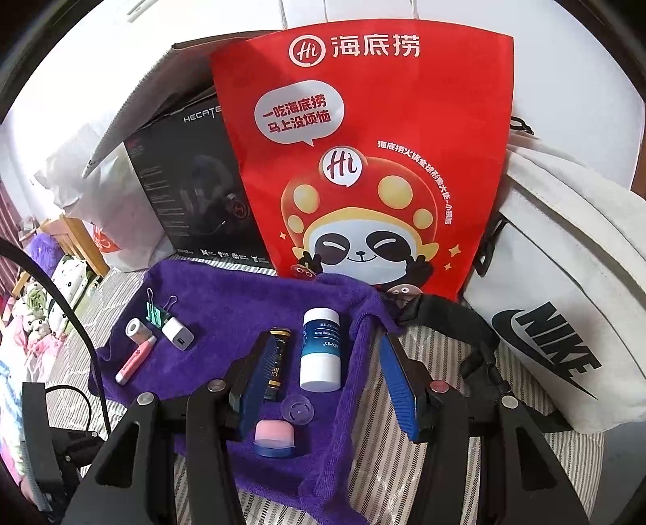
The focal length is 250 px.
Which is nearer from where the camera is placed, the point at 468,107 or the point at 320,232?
the point at 468,107

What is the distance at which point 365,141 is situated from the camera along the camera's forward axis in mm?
165

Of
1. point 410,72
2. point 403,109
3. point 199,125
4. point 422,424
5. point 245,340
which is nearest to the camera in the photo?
point 422,424

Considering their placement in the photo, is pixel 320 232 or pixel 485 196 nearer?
pixel 485 196

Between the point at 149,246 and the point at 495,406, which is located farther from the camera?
the point at 149,246

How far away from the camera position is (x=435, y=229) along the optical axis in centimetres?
19.7

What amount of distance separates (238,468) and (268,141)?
0.952 ft

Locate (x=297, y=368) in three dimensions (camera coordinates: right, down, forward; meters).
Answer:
(-0.031, 0.093, 0.232)

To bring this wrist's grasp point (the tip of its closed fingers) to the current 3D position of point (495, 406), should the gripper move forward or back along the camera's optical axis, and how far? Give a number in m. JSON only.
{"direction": "back", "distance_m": 0.066}

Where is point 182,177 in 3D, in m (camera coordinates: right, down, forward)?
(-0.181, -0.121, 0.252)

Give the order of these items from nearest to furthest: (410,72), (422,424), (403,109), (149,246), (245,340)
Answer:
(422,424) < (410,72) < (403,109) < (245,340) < (149,246)

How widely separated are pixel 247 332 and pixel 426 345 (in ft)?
0.642

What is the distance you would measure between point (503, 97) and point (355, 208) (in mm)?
154

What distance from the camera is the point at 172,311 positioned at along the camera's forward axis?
0.299 m

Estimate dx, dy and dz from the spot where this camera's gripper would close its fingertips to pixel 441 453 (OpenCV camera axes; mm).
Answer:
(28, 9, -83)

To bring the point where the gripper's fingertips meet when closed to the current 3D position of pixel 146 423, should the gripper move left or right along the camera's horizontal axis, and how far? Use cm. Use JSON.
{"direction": "left", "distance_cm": 5.6}

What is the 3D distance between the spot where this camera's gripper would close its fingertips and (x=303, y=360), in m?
0.089

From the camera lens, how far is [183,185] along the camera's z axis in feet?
0.863

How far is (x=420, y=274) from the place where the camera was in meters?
0.240

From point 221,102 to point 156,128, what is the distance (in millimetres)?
124

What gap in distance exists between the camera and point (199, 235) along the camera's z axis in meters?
0.326

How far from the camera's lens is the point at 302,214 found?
8.99 inches

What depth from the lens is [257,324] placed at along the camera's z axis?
27.1 cm

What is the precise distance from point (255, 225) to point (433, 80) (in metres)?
0.239

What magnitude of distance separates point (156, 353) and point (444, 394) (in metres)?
0.327

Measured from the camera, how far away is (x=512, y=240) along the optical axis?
0.168 metres

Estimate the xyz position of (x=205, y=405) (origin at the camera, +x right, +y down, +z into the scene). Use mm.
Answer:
(-39, 41, 63)
